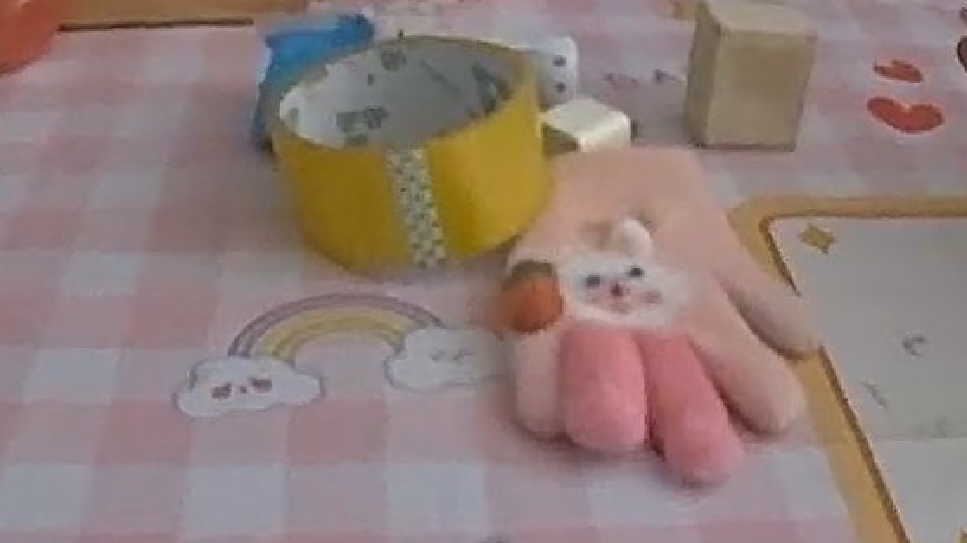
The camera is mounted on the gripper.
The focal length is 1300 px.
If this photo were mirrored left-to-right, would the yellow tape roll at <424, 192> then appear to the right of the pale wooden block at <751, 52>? yes
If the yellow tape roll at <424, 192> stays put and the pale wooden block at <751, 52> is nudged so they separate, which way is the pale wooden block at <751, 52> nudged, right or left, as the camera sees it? right
